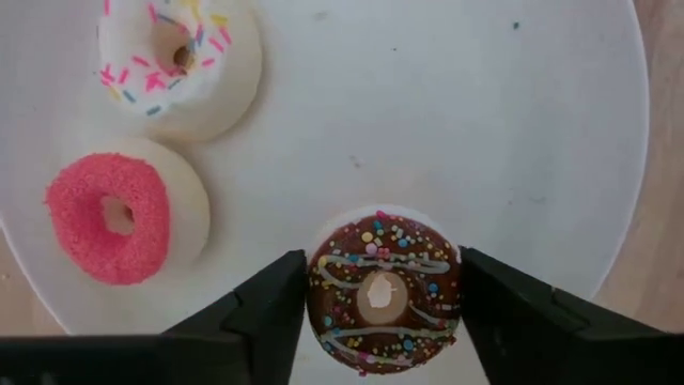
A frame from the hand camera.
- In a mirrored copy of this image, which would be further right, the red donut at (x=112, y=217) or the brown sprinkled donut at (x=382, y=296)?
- The red donut
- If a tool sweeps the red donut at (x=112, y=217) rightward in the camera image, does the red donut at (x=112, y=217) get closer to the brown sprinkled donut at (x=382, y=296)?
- Yes
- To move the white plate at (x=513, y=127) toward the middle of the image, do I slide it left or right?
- Left
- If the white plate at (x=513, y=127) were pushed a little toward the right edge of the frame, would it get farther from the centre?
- Yes
